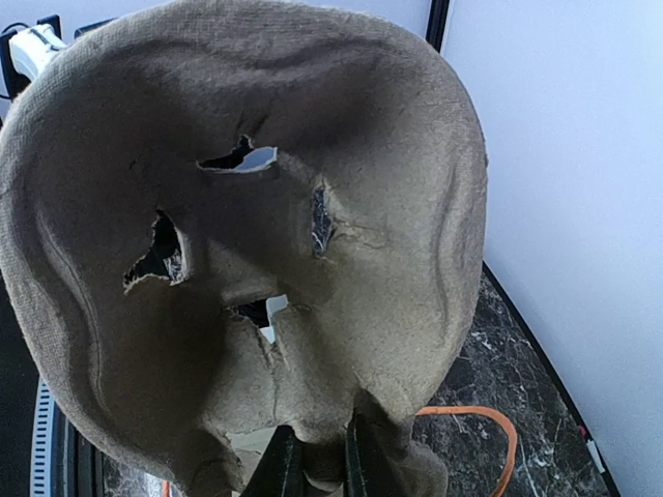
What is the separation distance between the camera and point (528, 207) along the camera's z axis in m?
0.560

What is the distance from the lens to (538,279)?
0.555 m

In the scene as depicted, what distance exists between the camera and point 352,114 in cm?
7.2

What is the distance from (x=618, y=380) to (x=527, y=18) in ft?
1.998

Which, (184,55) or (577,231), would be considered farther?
(577,231)

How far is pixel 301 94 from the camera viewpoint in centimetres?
6.3

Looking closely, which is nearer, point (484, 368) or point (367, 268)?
point (367, 268)

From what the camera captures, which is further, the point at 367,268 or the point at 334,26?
the point at 367,268

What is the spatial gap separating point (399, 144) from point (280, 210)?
3.8 centimetres

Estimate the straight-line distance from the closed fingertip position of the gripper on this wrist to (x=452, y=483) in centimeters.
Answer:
42.2

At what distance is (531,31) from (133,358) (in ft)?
2.231

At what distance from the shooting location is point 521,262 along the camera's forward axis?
59.3cm

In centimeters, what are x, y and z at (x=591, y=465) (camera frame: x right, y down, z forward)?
(42.3, 34.0, 37.2)

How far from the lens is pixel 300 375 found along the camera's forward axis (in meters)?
0.087

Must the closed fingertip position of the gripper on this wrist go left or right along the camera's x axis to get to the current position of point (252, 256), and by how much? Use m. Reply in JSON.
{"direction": "left", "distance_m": 0.020}

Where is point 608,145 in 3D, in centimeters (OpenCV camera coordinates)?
(40.7, -14.7, 37.5)

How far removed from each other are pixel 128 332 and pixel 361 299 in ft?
0.194

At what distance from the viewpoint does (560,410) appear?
446mm

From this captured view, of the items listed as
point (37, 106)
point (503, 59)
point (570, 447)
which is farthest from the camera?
point (503, 59)

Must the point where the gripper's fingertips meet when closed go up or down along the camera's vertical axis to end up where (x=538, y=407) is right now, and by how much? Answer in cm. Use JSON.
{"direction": "down", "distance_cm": 20.0}

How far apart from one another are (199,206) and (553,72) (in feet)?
1.972

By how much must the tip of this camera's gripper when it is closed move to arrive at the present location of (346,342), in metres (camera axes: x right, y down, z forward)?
(0.006, -0.027, 0.001)

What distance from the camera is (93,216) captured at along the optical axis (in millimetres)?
61

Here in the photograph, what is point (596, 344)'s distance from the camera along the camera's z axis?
1.413 feet

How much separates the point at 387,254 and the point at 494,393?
515mm

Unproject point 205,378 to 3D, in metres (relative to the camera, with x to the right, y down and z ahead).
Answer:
(-0.031, 0.035, 0.088)

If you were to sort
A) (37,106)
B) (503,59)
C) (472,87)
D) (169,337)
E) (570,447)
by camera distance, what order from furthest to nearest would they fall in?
1. (472,87)
2. (503,59)
3. (570,447)
4. (169,337)
5. (37,106)
